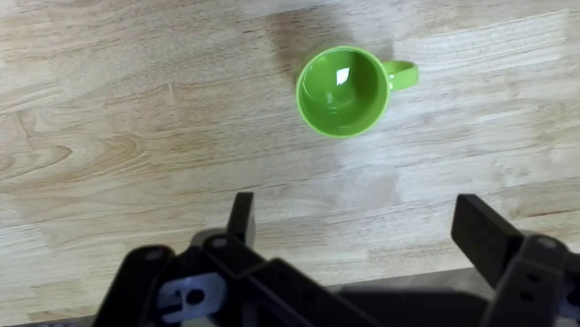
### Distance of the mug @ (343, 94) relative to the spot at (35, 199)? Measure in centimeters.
43.0 cm

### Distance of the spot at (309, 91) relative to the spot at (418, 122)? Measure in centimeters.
13.7 cm

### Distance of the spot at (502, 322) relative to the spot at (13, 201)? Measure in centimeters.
59.6 cm

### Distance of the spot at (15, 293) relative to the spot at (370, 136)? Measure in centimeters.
58.0 cm

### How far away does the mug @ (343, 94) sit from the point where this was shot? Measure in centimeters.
42.9 cm

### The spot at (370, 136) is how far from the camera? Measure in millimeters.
455 mm

